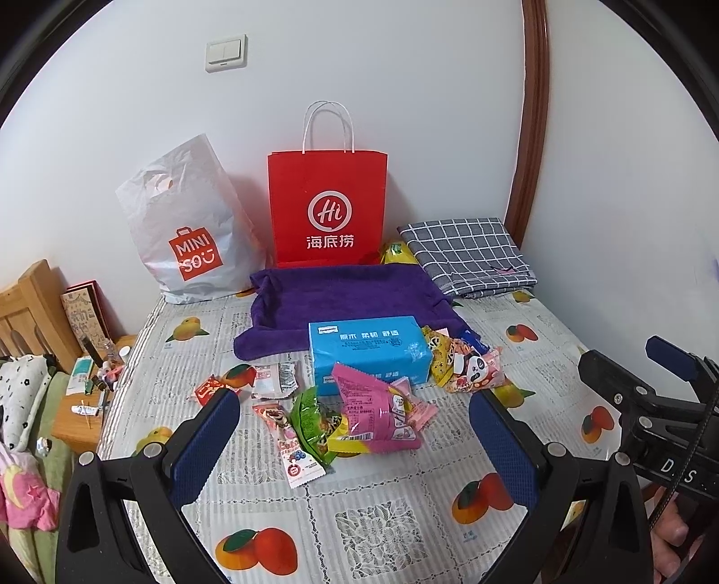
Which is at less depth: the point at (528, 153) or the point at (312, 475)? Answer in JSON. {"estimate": "point at (312, 475)"}
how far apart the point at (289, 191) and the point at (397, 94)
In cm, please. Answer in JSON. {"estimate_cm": 34.5}
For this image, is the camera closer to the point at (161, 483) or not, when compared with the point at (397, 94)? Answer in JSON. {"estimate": true}
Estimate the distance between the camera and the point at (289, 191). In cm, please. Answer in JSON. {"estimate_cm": 46.9}
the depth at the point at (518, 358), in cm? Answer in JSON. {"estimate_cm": 41.7}
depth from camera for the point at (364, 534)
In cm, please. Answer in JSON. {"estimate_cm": 20.6}
